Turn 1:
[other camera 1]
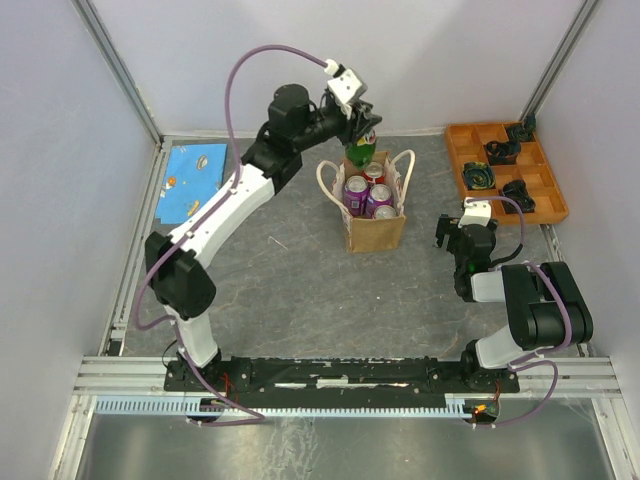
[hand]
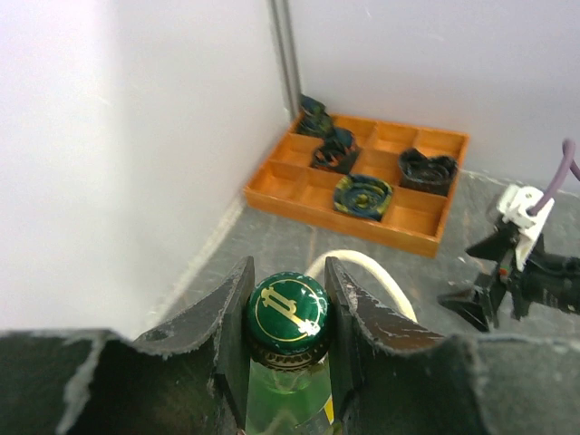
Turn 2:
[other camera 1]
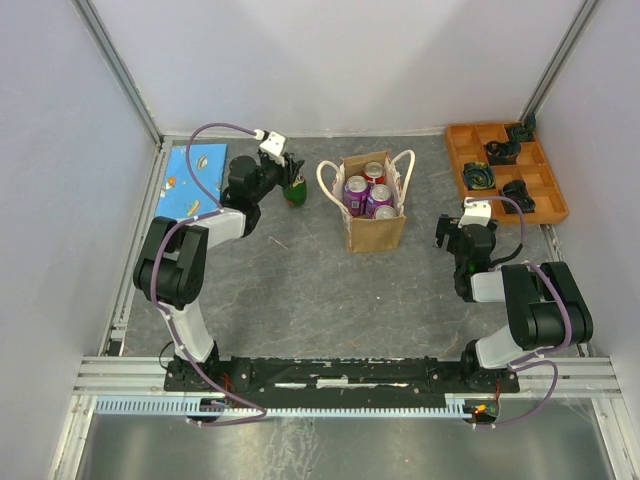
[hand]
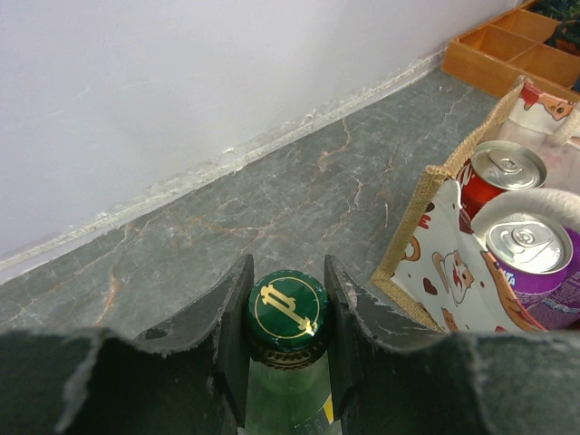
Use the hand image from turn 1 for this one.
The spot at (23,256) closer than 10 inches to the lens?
No
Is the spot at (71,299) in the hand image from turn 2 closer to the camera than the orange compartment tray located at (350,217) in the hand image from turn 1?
Yes
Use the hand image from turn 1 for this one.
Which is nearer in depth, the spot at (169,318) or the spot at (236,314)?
spot at (236,314)
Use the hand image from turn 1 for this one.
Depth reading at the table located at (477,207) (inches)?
23.7
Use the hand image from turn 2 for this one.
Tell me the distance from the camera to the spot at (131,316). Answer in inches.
12.5
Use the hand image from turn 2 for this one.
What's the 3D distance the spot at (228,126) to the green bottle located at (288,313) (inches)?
12.9
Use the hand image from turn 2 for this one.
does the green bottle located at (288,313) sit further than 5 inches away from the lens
No
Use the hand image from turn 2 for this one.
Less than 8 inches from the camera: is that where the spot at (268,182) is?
No
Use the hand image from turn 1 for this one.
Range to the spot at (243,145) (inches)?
25.6
